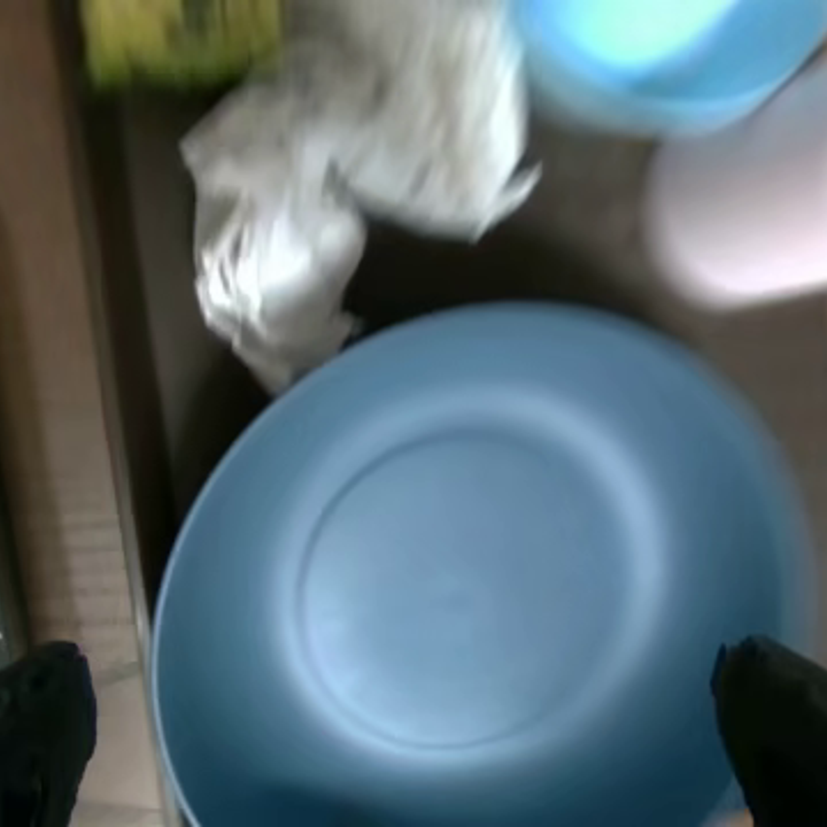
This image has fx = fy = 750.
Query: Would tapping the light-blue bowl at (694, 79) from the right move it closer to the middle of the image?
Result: yes
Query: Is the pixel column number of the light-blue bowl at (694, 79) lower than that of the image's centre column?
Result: no
